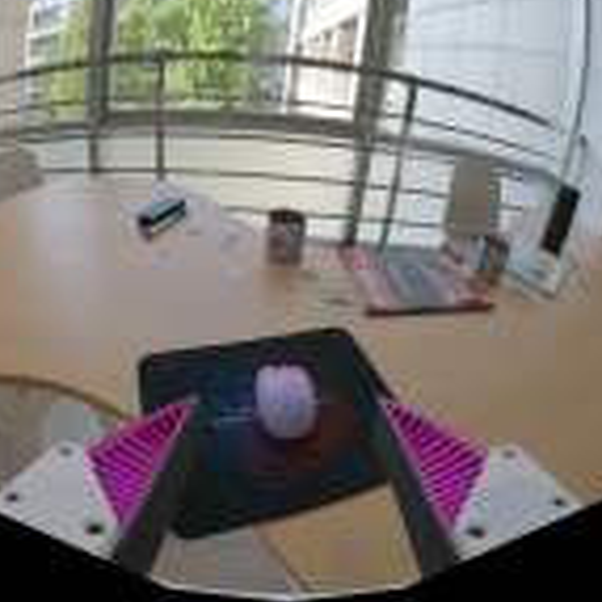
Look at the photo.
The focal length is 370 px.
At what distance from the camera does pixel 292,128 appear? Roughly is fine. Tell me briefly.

1.8 m, roughly.

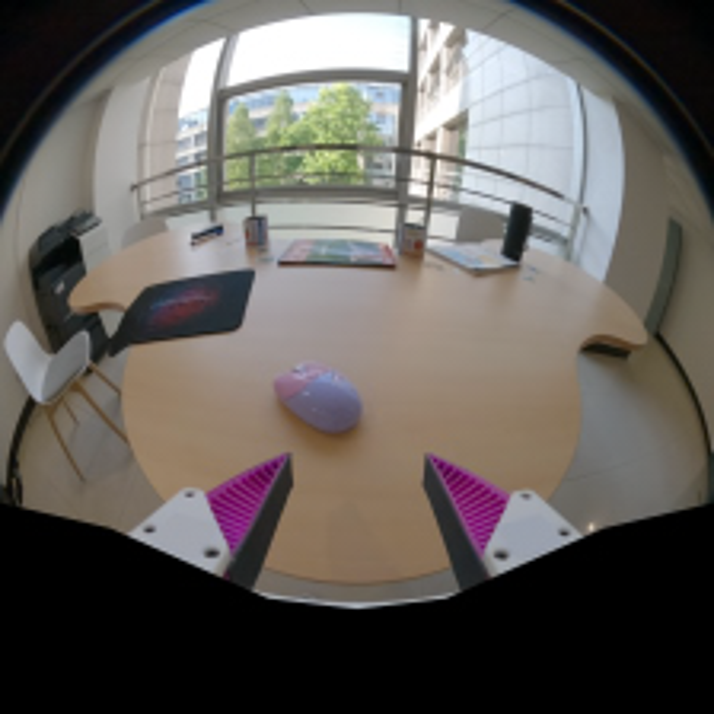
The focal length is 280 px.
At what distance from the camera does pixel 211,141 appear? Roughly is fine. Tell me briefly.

1.5 m, roughly.

